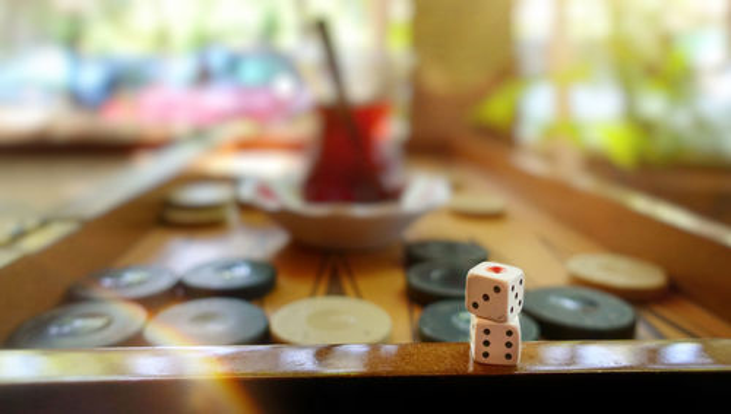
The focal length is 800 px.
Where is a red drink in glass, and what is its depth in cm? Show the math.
Location: (351, 157)
Edge pixels: (339, 201), (367, 104)
Apparent span = √((367 - 339)² + (201 - 104)²) = 101 px
True span ≈ 4.8 cm
Distance from the camera = focal length × true span / apparent span = 800 × 4.8 / 101 = 38.0 cm
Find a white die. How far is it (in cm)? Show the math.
Location: (494, 291)
Edge pixels: (465, 288), (522, 294)
Apparent span = √((522 - 465)² + (294 - 288)²) = 57 px
True span ≈ 1.6 cm
Distance from the camera = focal length × true span / apparent span = 800 × 1.6 / 57 = 22.5 cm
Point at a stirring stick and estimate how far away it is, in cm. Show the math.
Location: (339, 87)
Edge pixels: (319, 21), (364, 157)
Apparent span = √((364 - 319)² + (157 - 21)²) = 143 px
True span ≈ 6.7 cm
Distance from the camera = focal length × true span / apparent span = 800 × 6.7 / 143 = 37.5 cm
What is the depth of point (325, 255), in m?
0.355
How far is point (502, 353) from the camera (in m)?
0.222
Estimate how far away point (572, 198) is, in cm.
40.5
